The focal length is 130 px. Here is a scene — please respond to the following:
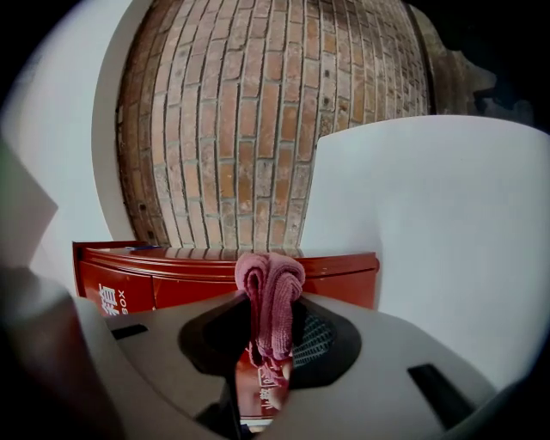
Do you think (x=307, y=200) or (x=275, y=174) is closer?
(x=275, y=174)

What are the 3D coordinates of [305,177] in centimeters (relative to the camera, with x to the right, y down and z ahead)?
(10.8, -15.8, 40.7)

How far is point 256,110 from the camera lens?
30.2 cm

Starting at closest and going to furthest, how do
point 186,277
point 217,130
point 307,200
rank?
1. point 186,277
2. point 217,130
3. point 307,200

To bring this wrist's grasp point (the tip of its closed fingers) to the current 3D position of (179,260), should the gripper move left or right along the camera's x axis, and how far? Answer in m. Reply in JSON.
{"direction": "left", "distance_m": 0.095}

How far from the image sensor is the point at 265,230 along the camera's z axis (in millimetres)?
477

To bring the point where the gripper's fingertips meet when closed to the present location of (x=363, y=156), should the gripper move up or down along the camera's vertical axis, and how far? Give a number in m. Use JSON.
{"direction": "up", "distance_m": 0.179}

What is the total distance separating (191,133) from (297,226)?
1.563 feet

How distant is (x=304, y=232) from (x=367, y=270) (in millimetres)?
339

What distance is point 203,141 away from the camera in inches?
12.63

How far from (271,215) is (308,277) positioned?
336 mm

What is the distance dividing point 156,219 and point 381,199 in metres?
0.660

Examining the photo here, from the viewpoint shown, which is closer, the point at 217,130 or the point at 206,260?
the point at 206,260

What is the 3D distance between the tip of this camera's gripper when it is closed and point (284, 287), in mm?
33

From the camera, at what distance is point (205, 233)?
1.488 ft

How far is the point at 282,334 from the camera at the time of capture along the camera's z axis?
7.1 centimetres

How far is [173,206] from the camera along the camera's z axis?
1.288 feet

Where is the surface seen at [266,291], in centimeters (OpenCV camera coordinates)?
(-0.4, 4.4, 8.0)

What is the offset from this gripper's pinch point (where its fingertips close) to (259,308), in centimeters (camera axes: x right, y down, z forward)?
(-0.2, 0.3, -2.8)

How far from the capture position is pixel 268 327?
0.073 m

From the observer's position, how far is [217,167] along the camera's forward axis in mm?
362

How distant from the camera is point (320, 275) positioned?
13.5 centimetres

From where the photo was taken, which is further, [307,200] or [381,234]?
[307,200]

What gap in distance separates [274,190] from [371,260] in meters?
0.339

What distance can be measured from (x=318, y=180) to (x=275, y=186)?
137 millimetres

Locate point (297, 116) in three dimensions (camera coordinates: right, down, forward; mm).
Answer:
(75, -329, 321)

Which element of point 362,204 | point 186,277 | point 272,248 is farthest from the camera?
point 272,248
